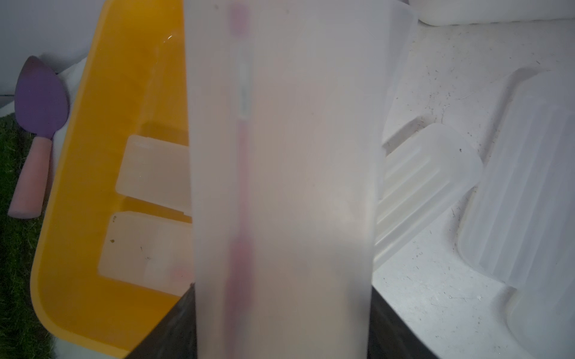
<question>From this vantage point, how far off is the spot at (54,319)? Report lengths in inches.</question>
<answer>Approx. 7.1 in.</answer>
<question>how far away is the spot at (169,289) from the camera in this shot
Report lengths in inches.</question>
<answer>Approx. 8.5 in.</answer>
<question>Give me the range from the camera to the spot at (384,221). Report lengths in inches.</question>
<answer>Approx. 9.0 in.</answer>
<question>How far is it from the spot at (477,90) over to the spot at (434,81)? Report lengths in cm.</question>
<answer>Approx. 4.8 cm.</answer>
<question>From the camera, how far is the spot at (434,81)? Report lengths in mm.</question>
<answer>Approx. 243 mm.</answer>
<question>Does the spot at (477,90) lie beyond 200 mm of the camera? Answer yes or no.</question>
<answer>Yes.</answer>
